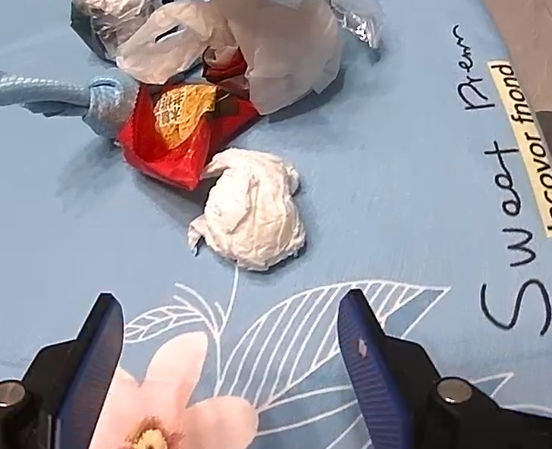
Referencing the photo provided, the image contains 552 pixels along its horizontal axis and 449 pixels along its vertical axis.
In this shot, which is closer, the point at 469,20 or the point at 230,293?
the point at 230,293

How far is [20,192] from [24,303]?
0.077m

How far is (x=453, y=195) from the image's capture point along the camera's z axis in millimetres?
196

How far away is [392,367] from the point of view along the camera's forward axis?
9.0 cm

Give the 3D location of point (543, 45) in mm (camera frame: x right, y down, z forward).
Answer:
(541, -337, 770)

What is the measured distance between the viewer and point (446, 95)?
0.735 ft

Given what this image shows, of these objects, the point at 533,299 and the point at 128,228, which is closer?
the point at 533,299

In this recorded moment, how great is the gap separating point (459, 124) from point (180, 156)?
13.4 centimetres

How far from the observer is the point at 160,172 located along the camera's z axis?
19.3 centimetres

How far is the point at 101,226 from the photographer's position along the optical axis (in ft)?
0.747

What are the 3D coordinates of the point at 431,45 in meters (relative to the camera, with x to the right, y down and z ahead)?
(0.091, -0.100, 0.243)

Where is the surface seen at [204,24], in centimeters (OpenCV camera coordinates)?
(-3.3, -9.4, 20.4)

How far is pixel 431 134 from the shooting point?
0.703 ft

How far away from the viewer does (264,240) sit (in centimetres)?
18.3

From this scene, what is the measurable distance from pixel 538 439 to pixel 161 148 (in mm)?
187

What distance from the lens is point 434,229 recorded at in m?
0.191

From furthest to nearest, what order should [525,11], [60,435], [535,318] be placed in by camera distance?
[525,11] → [535,318] → [60,435]

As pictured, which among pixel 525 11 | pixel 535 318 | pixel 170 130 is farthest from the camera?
pixel 525 11

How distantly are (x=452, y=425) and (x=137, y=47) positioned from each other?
0.229 m

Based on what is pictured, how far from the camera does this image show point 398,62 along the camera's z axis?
0.793 feet

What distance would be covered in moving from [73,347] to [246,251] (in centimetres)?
9.9

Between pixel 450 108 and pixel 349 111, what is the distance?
2.06 inches

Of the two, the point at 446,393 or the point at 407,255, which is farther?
the point at 407,255
